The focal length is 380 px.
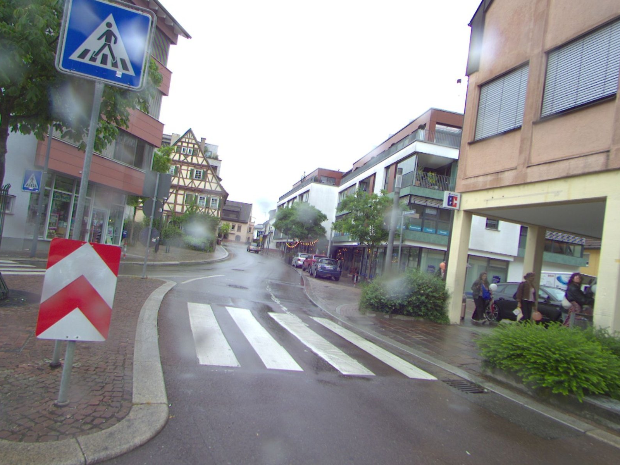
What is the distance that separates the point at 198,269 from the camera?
18.6 metres

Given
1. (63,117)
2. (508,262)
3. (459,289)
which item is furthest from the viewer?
(508,262)

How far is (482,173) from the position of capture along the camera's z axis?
10308mm

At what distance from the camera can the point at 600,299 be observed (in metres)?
7.14

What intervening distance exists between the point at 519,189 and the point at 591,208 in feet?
4.62

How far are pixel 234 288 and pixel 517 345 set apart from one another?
9056mm

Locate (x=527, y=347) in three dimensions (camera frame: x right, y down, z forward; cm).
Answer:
(311, 159, 563)

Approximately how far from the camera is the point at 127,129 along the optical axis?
24.7ft

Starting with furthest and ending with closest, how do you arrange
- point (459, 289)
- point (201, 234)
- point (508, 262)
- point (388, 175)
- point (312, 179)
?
point (312, 179)
point (201, 234)
point (388, 175)
point (508, 262)
point (459, 289)

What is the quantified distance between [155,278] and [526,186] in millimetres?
10192

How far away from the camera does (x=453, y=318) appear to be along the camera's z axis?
417 inches

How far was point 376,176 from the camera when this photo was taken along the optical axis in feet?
111

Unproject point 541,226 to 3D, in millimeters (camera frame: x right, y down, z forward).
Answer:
(6814, -154, 11688)

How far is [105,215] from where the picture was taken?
63.7ft

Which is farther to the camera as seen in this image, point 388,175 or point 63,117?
point 388,175

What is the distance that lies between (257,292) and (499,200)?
7.67 meters

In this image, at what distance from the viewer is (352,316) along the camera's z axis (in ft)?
34.4

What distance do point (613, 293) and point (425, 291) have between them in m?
4.21

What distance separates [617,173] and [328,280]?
19.3 m

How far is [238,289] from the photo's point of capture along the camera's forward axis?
12.8 m

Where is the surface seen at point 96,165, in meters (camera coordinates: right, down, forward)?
(-10.03, -3.01, 17.46)

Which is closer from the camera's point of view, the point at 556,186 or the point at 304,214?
the point at 556,186
